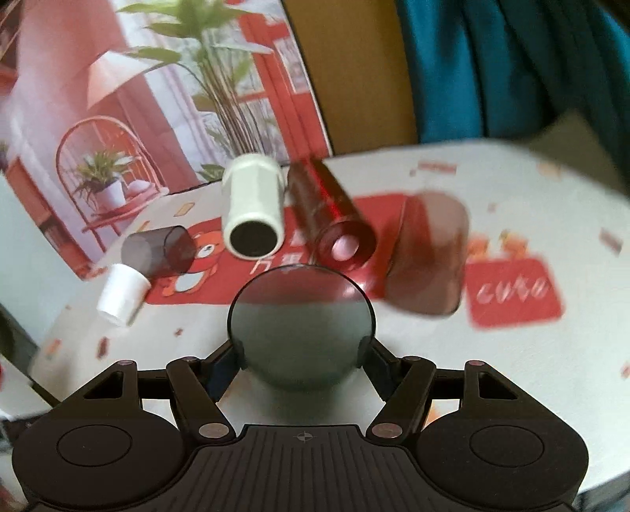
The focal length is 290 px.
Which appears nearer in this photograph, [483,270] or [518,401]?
[518,401]

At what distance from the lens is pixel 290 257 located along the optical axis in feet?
1.100

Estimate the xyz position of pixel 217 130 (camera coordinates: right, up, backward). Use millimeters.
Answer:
(-226, 375, -680)

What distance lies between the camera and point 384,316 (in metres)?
0.242

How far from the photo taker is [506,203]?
0.287 meters

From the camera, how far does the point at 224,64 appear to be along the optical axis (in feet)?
1.809

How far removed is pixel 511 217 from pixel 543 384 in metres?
0.198

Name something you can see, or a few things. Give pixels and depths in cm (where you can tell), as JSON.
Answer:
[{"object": "red mat", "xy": [512, 292], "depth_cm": 21.1}, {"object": "brown translucent cup", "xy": [427, 252], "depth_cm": 19.9}, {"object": "translucent grey-green cup", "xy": [301, 327]}, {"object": "blue curtain", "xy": [512, 71], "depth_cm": 27.4}]

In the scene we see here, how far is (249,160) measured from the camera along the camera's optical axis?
14.30 inches

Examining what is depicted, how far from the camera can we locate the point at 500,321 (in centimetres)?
19.8

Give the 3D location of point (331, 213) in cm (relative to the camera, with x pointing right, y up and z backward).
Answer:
(2.5, 5.8, -27.2)

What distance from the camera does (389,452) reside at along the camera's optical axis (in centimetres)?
4.9

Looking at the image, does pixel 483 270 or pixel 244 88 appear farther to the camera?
pixel 244 88

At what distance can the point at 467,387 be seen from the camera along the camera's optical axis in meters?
0.070

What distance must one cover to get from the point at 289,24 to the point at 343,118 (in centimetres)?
27.0

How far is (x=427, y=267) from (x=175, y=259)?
11.95 inches

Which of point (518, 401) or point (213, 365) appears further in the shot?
point (213, 365)

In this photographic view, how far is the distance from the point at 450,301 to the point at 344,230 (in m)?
0.115
